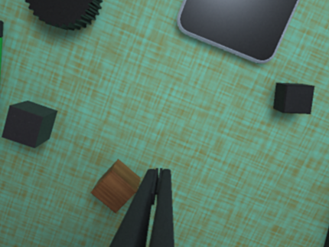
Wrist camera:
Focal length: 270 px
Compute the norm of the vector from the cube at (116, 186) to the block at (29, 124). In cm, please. about 7.5 centimetres
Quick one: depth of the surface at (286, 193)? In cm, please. about 22.0 centimetres
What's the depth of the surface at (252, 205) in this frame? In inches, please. about 8.8 inches
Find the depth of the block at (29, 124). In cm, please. about 18.9 centimetres
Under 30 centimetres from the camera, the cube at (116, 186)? yes
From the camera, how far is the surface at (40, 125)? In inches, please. about 7.5 inches
